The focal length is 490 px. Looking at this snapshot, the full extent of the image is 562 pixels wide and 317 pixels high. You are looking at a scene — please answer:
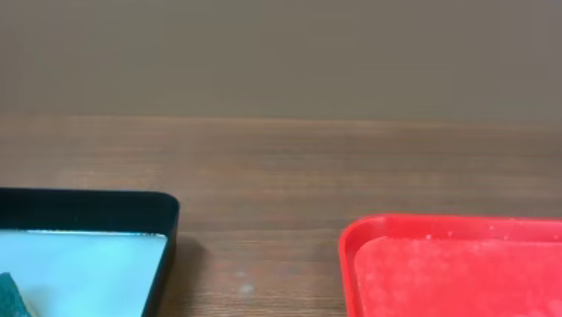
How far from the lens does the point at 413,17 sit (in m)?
0.559

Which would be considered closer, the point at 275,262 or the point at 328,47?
the point at 275,262

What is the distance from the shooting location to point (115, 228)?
392 mm

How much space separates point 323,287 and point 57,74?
445 mm

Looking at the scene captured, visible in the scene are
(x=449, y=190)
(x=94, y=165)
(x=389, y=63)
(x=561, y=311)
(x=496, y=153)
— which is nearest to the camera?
(x=561, y=311)

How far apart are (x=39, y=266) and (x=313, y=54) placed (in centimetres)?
37.6

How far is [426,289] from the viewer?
0.349 metres

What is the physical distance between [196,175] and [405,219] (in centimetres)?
21.1

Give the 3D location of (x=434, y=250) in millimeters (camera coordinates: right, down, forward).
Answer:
(122, 73, 388)

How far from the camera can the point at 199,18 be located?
0.564m

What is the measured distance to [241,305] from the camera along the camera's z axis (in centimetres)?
33.4

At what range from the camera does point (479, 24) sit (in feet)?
1.843

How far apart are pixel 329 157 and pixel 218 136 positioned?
0.440 feet

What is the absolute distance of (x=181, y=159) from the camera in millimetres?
523

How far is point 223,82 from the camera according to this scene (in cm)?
60.2

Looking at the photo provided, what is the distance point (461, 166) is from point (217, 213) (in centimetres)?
26.3

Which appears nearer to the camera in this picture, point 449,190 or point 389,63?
point 449,190

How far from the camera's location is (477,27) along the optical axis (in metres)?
0.564

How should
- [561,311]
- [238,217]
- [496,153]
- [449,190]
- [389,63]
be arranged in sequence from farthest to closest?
[389,63] → [496,153] → [449,190] → [238,217] → [561,311]

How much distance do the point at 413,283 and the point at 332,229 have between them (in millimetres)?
86

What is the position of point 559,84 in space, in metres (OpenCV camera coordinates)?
(0.335, -0.089, 0.596)

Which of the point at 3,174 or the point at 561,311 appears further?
the point at 3,174

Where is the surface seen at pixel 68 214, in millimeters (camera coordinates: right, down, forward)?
(-175, 46, 389)
